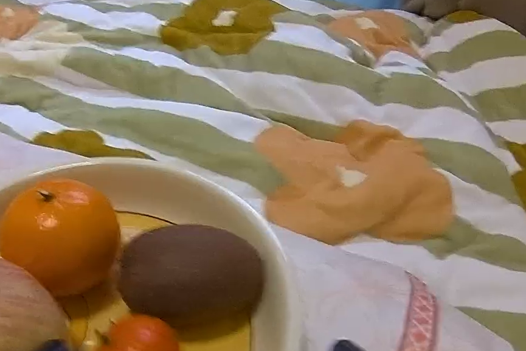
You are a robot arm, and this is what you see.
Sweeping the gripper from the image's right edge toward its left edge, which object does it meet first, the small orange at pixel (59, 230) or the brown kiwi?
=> the brown kiwi
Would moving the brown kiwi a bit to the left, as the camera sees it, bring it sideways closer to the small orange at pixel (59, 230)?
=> yes
